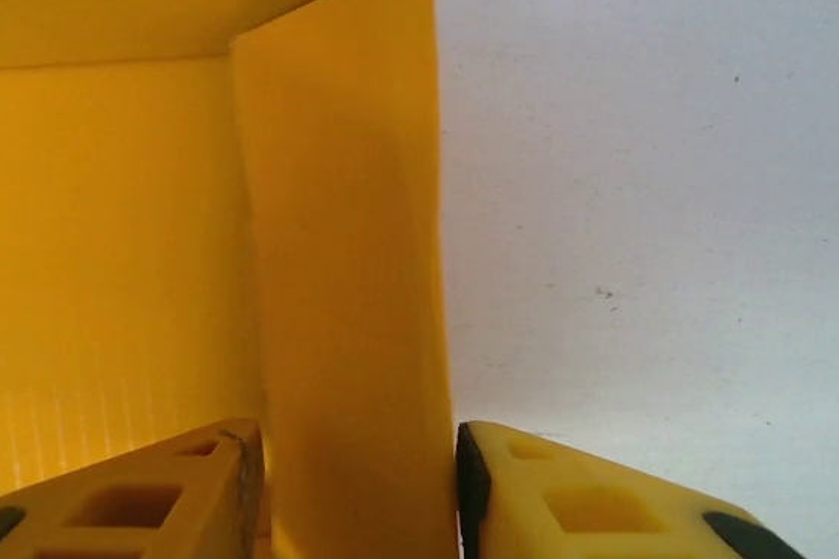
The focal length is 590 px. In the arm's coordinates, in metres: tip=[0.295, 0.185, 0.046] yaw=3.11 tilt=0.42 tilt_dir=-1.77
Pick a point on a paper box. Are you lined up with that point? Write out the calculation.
Paper box: at (56, 249)
Going straight down, the gripper lands at: (355, 397)
Offset right in the image ≈ -0.058 m
Offset up in the image ≈ 0.032 m
Image right, in the arm's axes = (cos(yaw), sin(yaw)) = (cos(3.11), sin(3.11)) = (-1.000, 0.032)
Image up, in the arm's axes = (-sin(yaw), cos(yaw)) = (-0.032, -1.000)
Move = offset right × image right + offset up × image up = -0.058 × (-1.000, 0.032) + 0.032 × (-0.032, -1.000) = (0.057, -0.034) m
New position = tip + move = (0.295, 0.185) + (0.057, -0.034) = (0.352, 0.151) m
Distance to move = √(0.057² + (-0.034)²) = 0.066 m
Lined up (within 0.02 m)? 0.066 ≥ 0.02, so no
